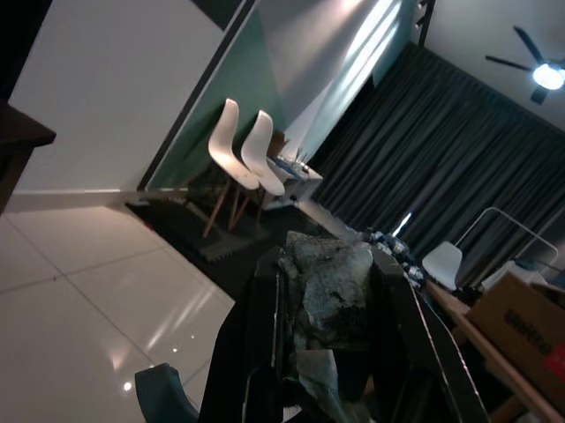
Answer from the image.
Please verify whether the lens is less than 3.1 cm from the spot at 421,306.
No.
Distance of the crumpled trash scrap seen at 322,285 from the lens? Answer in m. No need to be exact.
Around 0.09 m.
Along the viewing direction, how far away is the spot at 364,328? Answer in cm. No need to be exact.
Maybe 8 cm.
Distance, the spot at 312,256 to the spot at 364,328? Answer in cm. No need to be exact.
I'd say 2 cm.
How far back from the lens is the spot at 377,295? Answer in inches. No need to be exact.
Estimated at 3 in.
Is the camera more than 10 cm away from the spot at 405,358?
No.
